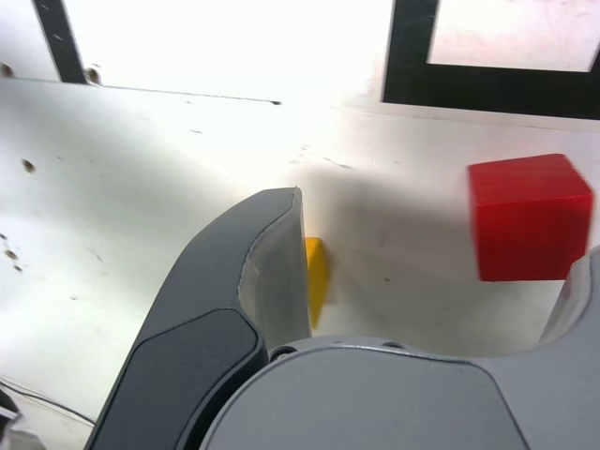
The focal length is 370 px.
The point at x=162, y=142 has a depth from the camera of 8.7 in.
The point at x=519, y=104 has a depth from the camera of 6.2 in.
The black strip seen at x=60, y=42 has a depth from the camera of 8.0 in.
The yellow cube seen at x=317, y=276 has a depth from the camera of 8.8 in.
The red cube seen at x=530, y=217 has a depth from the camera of 5.6 in.
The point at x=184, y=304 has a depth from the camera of 3.1 in.
